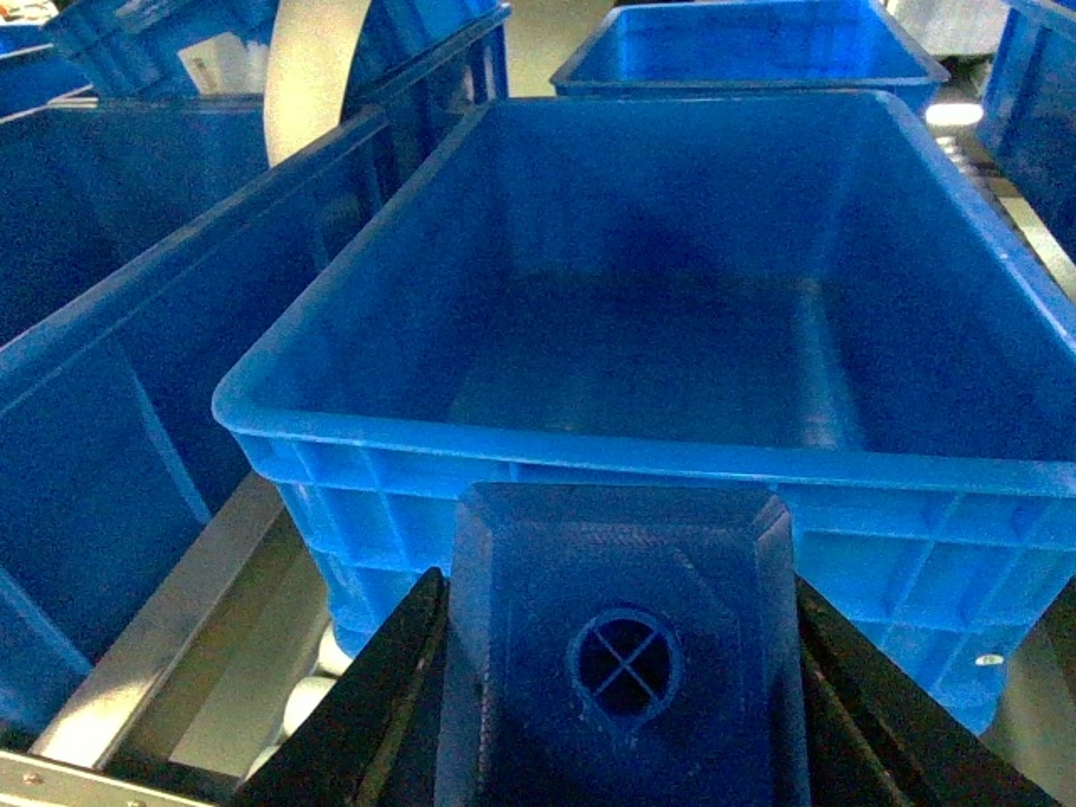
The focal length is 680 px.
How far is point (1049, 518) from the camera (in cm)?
20.8
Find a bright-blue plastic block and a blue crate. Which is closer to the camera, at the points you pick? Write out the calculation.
Bright-blue plastic block: pixel (622, 668), depth ≈ 7.4 cm
Blue crate: pixel (681, 49), depth ≈ 93.0 cm
Compare the depths: 7.4 < 93.0
Closer: bright-blue plastic block
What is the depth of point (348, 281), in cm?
34.3
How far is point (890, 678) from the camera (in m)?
0.07
